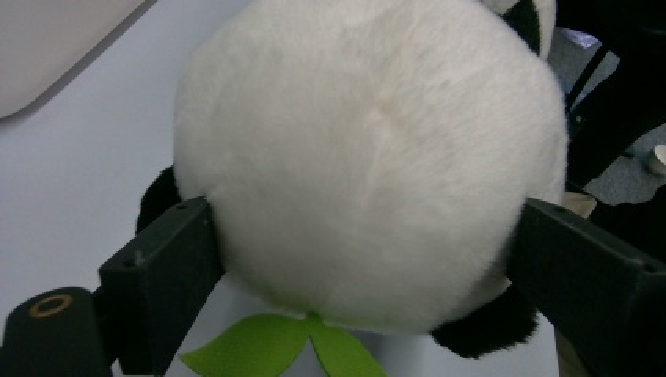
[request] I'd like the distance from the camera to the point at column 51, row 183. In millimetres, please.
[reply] 179
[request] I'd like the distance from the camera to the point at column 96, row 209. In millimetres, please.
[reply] 176
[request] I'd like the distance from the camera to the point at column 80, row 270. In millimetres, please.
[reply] 160
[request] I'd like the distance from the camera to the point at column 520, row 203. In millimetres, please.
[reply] 83
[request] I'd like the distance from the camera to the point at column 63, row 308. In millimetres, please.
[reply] 55
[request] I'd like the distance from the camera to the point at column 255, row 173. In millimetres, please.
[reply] 79
